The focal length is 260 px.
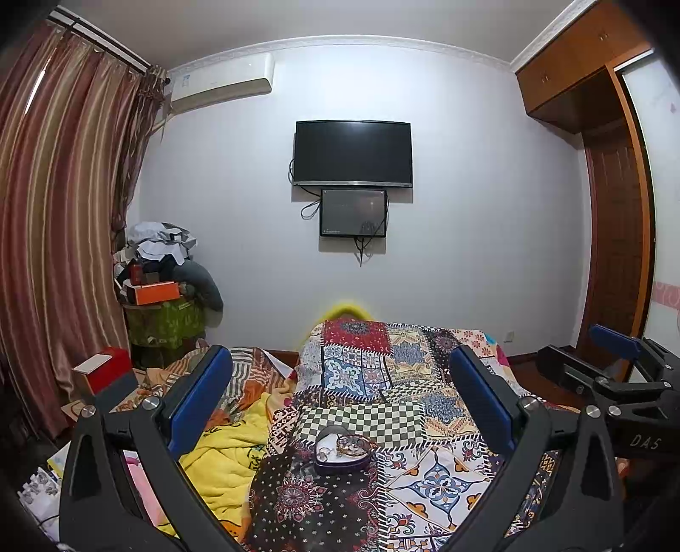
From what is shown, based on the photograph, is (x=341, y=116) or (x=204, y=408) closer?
(x=204, y=408)

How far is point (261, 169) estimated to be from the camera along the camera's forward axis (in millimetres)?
1550

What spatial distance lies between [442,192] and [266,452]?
1.63 m

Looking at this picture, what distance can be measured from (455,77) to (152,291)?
2.46m

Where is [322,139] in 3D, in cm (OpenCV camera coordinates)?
(-11.1, -81.5, 144.7)

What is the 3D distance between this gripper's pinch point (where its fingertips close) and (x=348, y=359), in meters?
0.69

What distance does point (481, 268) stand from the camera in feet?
5.23

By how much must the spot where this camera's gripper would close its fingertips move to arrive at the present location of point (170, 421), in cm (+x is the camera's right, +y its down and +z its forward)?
(-5.4, 1.2, -7.1)

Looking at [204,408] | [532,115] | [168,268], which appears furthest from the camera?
[532,115]

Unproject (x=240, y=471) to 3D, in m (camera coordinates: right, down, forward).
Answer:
(-0.195, 0.386, 0.370)

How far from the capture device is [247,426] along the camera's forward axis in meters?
0.50

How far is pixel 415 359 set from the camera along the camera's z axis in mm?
835

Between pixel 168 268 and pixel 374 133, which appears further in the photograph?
pixel 374 133

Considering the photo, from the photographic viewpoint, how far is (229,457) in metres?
0.39

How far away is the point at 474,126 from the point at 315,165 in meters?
1.15

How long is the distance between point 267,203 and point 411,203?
90.2 cm

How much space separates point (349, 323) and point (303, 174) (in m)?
0.97

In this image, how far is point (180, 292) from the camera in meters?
1.37

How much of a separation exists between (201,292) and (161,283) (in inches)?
12.11

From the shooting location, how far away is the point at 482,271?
159.9 cm

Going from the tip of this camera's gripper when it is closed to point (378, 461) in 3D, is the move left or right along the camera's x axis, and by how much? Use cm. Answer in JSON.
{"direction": "right", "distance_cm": 6.6}

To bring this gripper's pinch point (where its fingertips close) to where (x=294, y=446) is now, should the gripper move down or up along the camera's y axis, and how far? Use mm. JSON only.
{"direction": "down", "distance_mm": 279}

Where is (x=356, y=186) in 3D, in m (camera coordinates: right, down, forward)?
(0.094, -0.520, 1.496)

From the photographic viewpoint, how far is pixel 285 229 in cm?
159.9

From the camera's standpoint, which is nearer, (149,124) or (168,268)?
(168,268)

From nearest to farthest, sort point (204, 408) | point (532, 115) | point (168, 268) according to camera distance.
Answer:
point (204, 408) < point (168, 268) < point (532, 115)

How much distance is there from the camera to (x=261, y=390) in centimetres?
90.5
